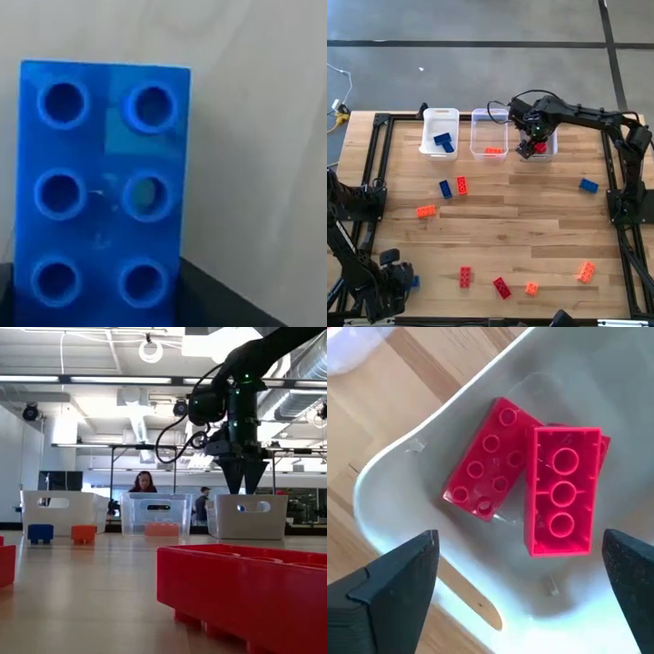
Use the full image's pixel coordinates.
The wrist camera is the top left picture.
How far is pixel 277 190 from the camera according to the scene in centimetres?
12.3

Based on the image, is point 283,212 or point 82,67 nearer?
point 82,67

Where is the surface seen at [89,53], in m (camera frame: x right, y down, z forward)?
(-0.017, -0.024, 0.108)

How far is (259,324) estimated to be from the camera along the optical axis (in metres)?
0.079

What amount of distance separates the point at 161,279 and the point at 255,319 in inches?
0.72

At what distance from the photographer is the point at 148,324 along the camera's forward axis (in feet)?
0.293

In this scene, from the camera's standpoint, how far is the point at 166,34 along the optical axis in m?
0.113

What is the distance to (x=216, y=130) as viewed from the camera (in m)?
0.118

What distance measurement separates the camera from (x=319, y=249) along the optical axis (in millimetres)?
127

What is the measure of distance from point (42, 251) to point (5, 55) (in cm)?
4.5

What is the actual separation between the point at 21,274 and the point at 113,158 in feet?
0.088

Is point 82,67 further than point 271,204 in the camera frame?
No

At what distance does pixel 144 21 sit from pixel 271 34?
30 mm

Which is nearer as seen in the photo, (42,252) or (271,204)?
(42,252)

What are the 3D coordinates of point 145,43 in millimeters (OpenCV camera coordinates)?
(-5, -27, 112)

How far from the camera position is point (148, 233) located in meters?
0.089

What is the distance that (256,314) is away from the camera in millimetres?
83

